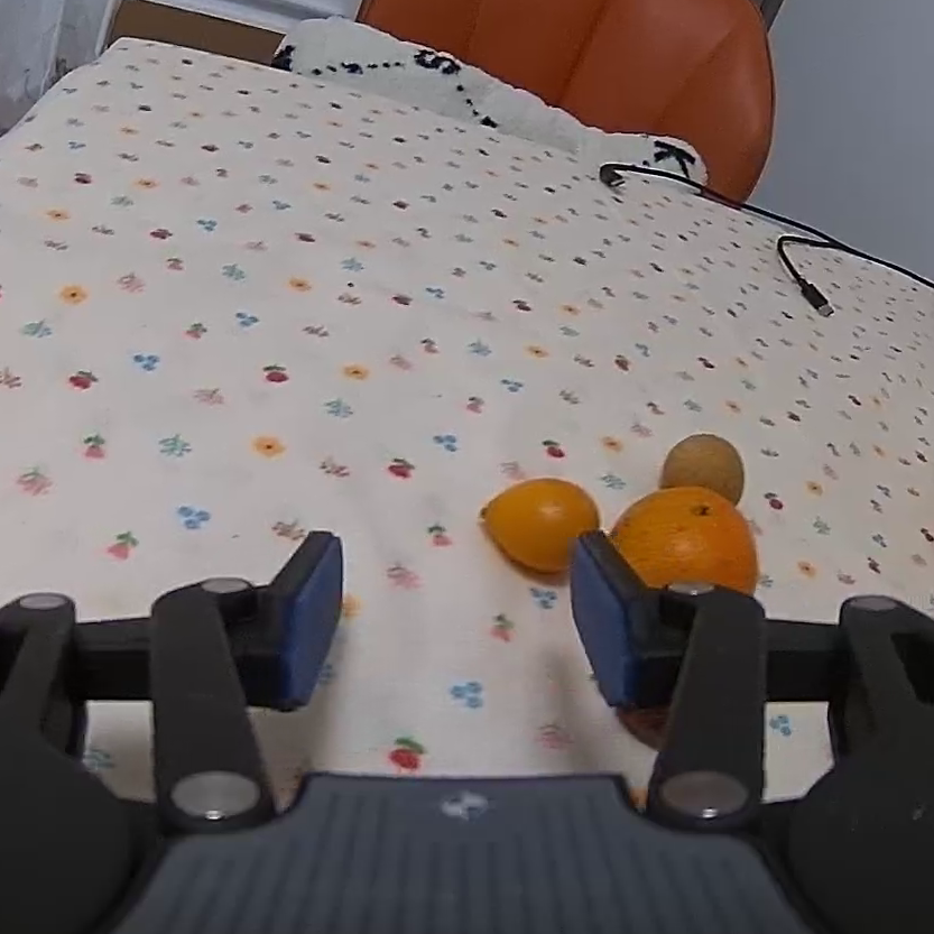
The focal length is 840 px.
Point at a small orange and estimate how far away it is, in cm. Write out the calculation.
Pixel: (534, 523)
Endpoints: (510, 558), (568, 481)
Span in the image = √((568 - 510)² + (558 - 481)²) = 96 px
Real span ≈ 2.4 cm
Depth = focal length × real span / span in the image = 840 × 2.4 / 96 = 21.0 cm
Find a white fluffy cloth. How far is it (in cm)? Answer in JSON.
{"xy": [353, 52], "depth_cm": 81.0}
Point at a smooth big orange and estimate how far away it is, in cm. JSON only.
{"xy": [683, 533], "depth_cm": 19.2}
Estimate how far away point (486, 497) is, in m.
0.227
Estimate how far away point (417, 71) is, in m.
0.812
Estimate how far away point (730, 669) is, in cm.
8.2
